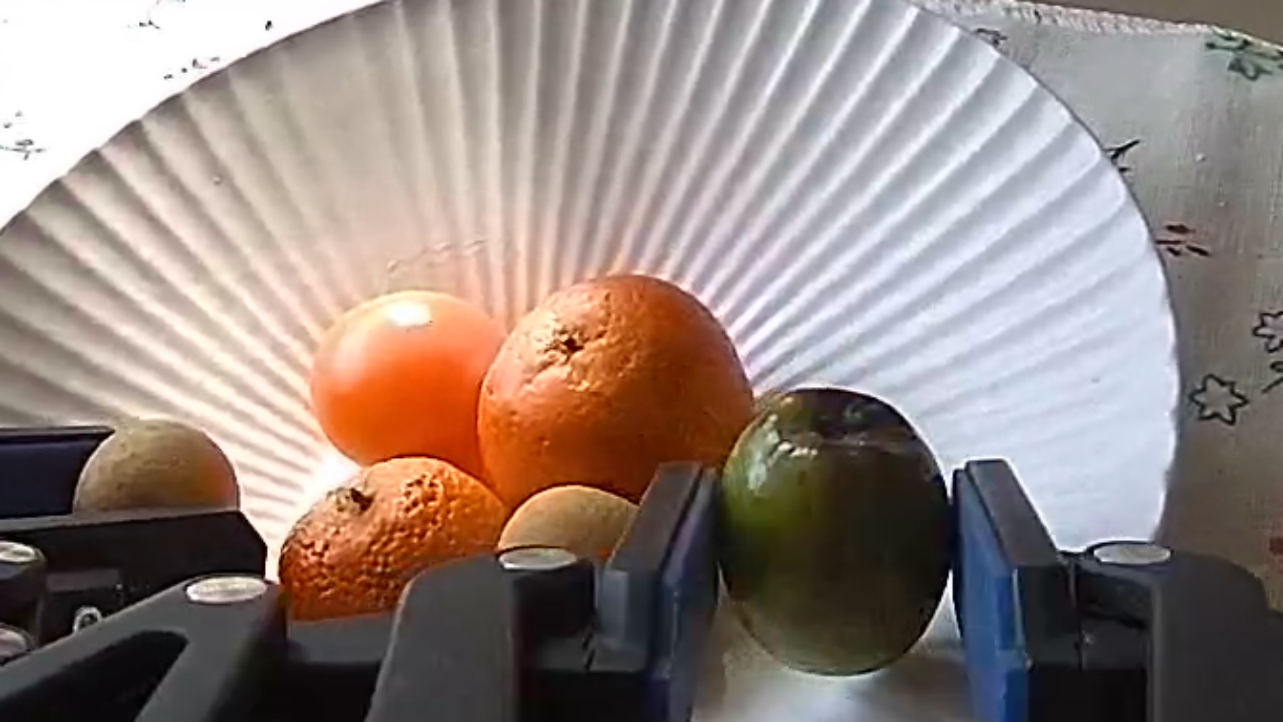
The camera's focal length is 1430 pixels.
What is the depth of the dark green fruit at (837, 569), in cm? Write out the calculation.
Physical span ≈ 2.9 cm
Edge pixels: (833, 388), (840, 676)
Apparent span = √((840 - 833)² + (676 - 388)²) = 288 px
Depth = focal length × physical span / apparent span = 1430 × 2.9 / 288 = 14.4 cm
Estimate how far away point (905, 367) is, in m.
0.21
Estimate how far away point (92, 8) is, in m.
0.36
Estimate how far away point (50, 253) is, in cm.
23.6
